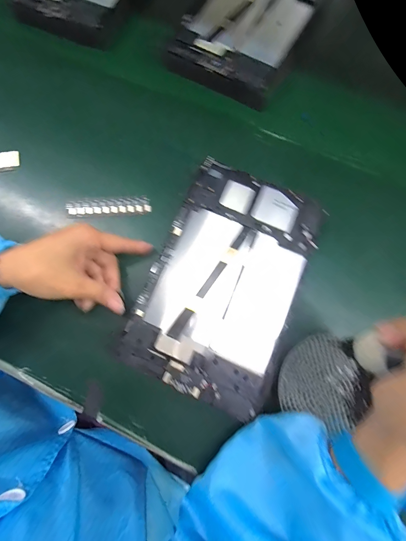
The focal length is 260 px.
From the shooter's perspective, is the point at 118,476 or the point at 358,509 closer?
the point at 358,509

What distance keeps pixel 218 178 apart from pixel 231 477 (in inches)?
11.49

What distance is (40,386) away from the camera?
0.277 meters

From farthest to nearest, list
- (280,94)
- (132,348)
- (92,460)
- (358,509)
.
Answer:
1. (280,94)
2. (92,460)
3. (132,348)
4. (358,509)

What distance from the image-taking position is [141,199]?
314 mm

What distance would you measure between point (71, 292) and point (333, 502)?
10.03 inches

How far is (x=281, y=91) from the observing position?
1.123 ft

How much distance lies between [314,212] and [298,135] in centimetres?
13.2

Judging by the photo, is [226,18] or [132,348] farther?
[226,18]

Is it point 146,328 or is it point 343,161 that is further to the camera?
point 343,161

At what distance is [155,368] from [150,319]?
0.048 metres

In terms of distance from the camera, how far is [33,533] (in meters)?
0.197

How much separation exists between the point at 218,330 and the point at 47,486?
0.201m

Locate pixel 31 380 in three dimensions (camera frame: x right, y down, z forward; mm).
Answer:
(-184, 117, 276)

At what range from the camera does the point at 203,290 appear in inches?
10.96

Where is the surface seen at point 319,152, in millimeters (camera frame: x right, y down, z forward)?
(154, -159, 355)

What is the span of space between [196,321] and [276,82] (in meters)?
0.319

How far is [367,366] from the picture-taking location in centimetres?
22.2

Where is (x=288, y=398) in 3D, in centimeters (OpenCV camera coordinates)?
(8.6, 13.0, 28.4)

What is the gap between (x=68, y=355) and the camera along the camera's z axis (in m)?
0.300

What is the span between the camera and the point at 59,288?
0.230 m

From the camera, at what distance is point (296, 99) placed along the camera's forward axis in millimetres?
351

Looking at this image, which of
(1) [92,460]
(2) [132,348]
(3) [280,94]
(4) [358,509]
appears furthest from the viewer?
(3) [280,94]
